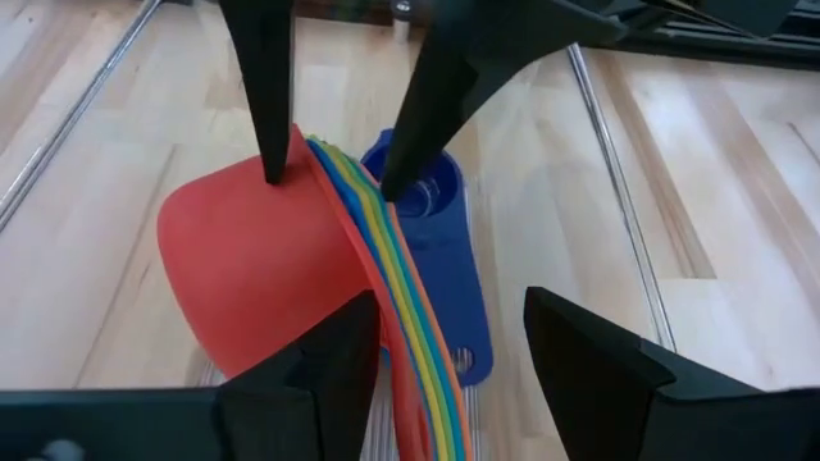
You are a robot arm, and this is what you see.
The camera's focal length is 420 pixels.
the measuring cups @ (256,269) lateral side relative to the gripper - left
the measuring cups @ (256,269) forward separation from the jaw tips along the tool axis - 0.01 m
